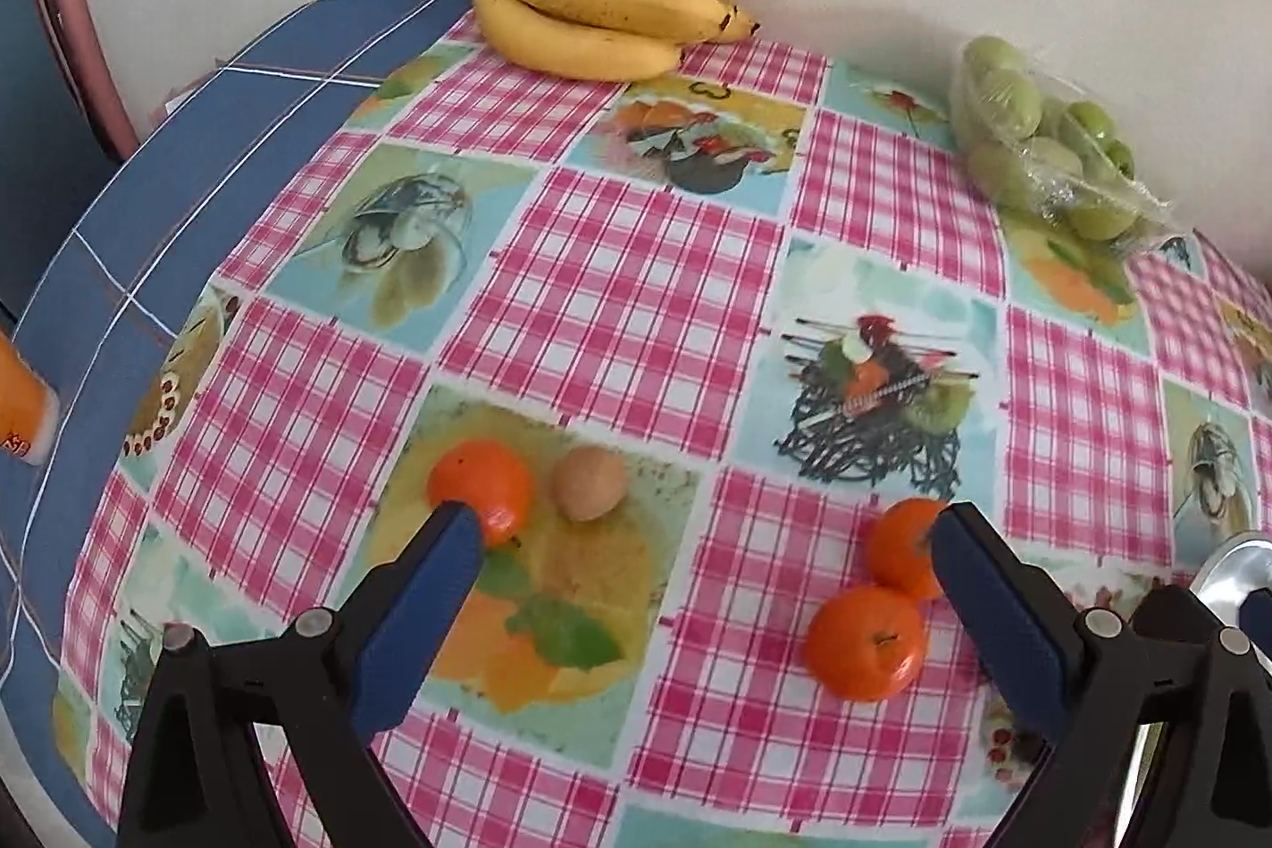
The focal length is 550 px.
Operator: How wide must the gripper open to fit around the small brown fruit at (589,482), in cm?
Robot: I'd put it at 2.6 centimetres.
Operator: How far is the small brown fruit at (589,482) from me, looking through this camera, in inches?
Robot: Close to 6.9 inches.
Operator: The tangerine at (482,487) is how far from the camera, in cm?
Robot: 16.0 centimetres.
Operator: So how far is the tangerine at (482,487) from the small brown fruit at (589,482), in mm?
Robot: Roughly 35 millimetres in a straight line.
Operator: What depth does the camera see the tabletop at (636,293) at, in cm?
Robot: The camera is 23.8 centimetres from the tabletop at (636,293).
